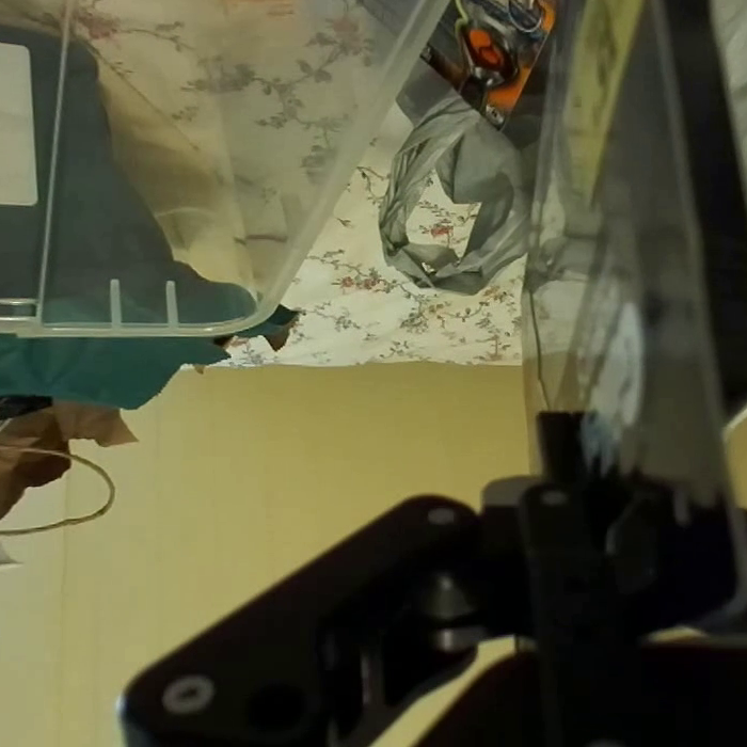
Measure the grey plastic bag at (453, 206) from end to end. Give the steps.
Physical size ≈ 11.5 cm
Edges: (399, 270), (510, 142)
Size in the image = √((510 − 399)² + (270 − 142)²) = 169 px
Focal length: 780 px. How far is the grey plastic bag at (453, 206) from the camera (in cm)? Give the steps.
Depth = focal length × physical size / size in the image = 780 × 11.5 / 169 = 53.1 cm
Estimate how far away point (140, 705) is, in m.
0.08
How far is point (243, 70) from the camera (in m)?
0.61
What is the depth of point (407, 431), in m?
1.27
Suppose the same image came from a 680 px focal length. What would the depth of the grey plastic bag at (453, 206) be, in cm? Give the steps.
Depth = focal length × physical size / size in the image = 680 × 11.5 / 169 = 46.3 cm
